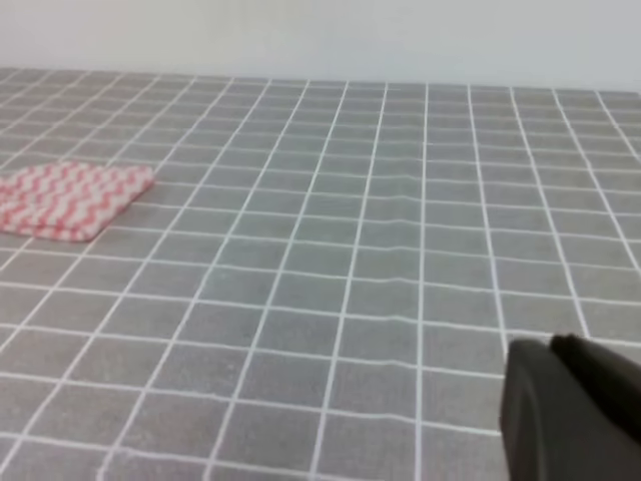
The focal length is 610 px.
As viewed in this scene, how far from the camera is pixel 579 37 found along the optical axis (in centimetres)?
62.4

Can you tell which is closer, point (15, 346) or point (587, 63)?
point (15, 346)

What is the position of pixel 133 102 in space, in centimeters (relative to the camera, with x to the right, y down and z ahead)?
(-17.6, -15.6, 61.3)

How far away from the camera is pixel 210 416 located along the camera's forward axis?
0.285 metres

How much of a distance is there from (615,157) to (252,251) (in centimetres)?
33.0

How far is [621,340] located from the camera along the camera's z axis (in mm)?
331

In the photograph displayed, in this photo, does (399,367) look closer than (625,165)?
Yes

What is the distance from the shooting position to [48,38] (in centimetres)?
71.8

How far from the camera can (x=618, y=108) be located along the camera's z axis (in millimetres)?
614

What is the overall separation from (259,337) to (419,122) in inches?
12.95

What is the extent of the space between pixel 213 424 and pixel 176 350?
56 mm

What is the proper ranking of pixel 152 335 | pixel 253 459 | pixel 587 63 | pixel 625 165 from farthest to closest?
pixel 587 63 > pixel 625 165 > pixel 152 335 > pixel 253 459

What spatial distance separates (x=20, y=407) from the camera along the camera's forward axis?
11.36 inches

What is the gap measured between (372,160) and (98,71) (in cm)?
37.2

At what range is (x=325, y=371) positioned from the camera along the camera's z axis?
1.018 feet

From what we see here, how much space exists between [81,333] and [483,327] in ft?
0.720

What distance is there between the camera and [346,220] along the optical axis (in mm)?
432

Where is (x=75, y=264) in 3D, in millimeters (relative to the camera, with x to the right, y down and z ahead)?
(-146, 4, 382)

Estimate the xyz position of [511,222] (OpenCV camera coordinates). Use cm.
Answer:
(14.2, -2.5, 43.2)

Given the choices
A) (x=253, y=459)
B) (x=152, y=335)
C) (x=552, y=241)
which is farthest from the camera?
(x=552, y=241)

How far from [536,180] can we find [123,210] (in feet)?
1.038

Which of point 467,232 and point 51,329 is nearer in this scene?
point 51,329

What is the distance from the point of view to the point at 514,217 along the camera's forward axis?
1.433 feet
